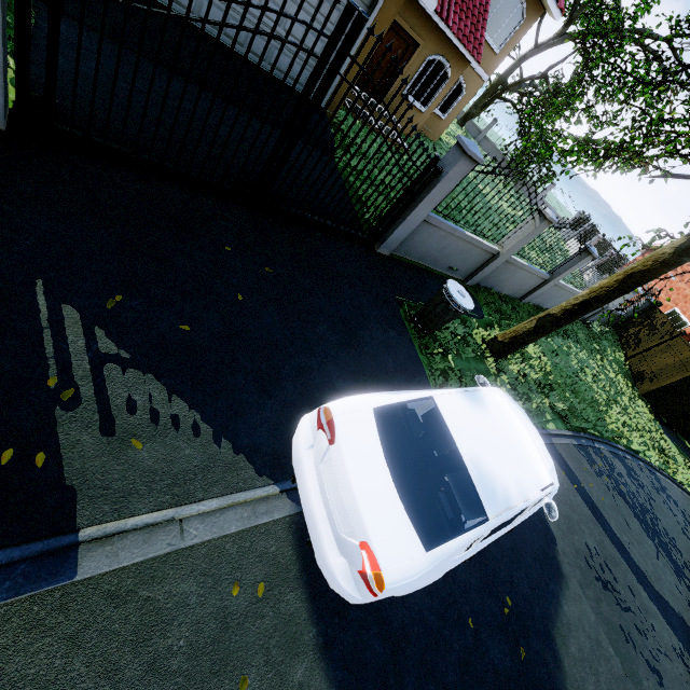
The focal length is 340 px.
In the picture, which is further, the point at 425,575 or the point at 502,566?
the point at 502,566

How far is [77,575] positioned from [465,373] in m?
6.22

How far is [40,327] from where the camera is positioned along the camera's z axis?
2814mm

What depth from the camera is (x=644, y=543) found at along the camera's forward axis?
7.63m

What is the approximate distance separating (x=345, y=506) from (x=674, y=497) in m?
13.5

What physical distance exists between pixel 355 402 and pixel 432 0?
884 centimetres

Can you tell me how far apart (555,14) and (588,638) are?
19.8 meters

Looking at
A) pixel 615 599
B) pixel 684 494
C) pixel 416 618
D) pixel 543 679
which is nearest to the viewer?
pixel 416 618

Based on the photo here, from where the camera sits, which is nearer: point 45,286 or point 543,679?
point 45,286

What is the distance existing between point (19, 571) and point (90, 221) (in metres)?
3.10

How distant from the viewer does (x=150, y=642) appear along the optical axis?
90.2 inches

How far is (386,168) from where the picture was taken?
966 cm

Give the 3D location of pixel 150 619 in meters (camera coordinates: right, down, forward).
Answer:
(-1.33, 1.87, 2.35)

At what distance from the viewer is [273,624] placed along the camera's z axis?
9.00 feet

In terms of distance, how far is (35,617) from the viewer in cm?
207

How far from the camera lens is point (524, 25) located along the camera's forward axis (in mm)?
14133

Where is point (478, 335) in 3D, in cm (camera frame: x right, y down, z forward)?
(307, -21, 795)

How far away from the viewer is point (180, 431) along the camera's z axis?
121 inches

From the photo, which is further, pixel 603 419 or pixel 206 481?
pixel 603 419

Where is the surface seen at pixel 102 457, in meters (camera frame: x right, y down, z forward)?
(-1.86, 0.87, 2.65)

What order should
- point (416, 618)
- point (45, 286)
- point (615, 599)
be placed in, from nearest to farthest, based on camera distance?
point (45, 286) < point (416, 618) < point (615, 599)

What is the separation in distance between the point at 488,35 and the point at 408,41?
205 inches

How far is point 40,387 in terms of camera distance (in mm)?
2623
